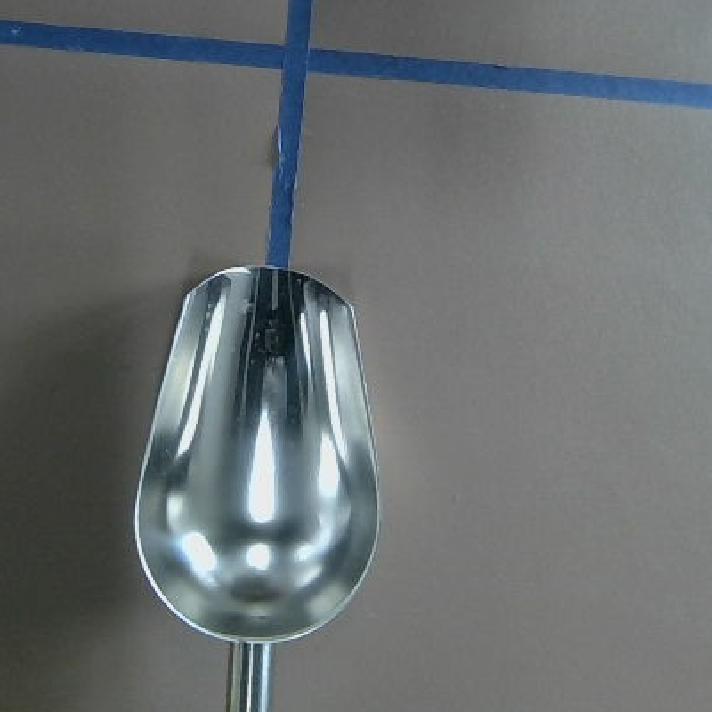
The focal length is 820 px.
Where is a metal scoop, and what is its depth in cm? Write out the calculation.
Pixel: (257, 495)
Endpoints: (141, 473), (378, 516)
Span in the image = √((378 − 141)² + (516 − 473)²) = 241 px
Physical span ≈ 9.8 cm
Distance from the camera = focal length × physical span / span in the image = 820 × 9.8 / 241 = 33.3 cm
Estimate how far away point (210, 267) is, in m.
0.36
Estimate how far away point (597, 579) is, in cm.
37.3
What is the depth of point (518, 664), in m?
0.38
